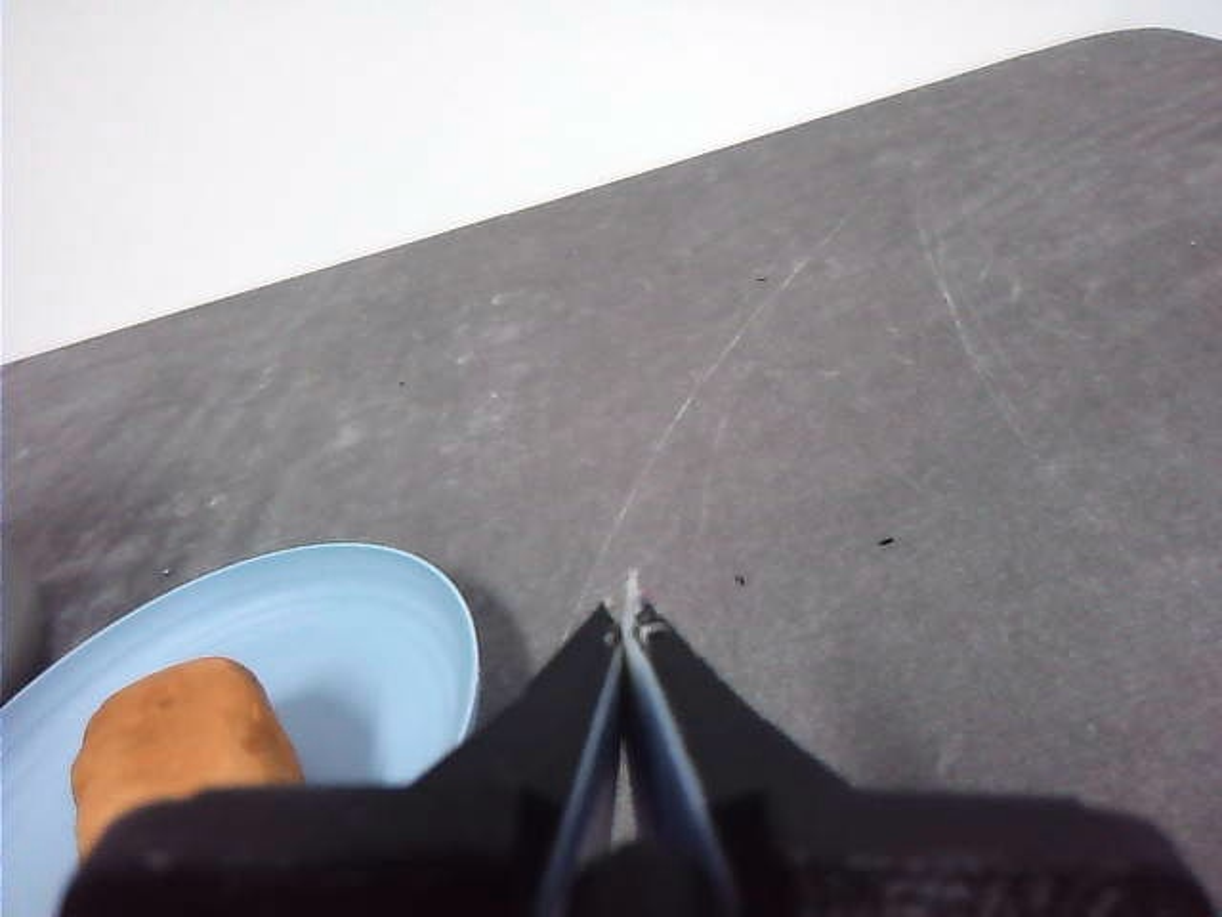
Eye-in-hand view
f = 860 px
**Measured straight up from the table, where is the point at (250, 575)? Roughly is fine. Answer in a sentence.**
Its height is 2 centimetres.

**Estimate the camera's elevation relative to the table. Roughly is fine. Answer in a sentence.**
The camera is at 21 centimetres.

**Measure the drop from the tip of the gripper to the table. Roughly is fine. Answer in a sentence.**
The drop is 12 centimetres.

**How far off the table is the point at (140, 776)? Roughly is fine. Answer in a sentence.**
It's 6 centimetres up.

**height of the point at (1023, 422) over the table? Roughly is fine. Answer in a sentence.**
Its height is 0 centimetres.

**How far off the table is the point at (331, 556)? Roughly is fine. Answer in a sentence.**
It's 2 centimetres up.

